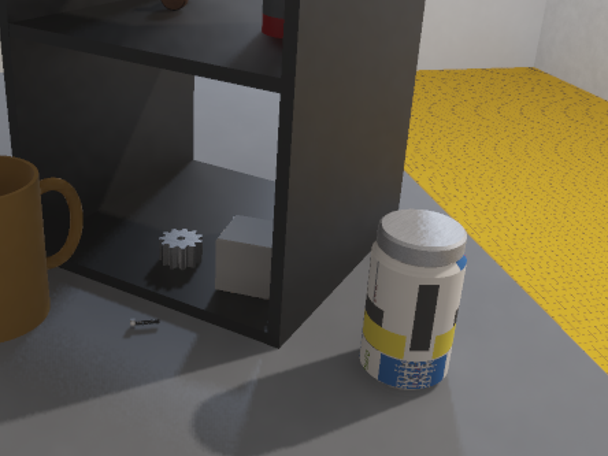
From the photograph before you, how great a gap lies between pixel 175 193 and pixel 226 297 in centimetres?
20.1

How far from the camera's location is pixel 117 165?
721 millimetres

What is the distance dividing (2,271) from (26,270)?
19 millimetres

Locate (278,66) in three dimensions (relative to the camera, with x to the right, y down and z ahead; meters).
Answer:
(-0.017, -0.107, 0.493)

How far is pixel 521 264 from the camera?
7.737 feet

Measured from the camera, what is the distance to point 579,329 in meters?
2.058

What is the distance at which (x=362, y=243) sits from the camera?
67.0cm

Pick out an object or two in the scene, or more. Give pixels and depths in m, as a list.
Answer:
- jar (412,299): 0.484 m
- gear (181,248): 0.618 m

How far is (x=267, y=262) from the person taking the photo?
0.579 m

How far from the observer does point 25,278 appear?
53.4cm

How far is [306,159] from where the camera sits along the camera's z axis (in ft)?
1.674

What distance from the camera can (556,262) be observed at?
7.839 ft

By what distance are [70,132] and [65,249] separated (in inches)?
4.59

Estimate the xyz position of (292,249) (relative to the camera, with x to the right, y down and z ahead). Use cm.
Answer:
(-0.8, 1.5, 53.0)
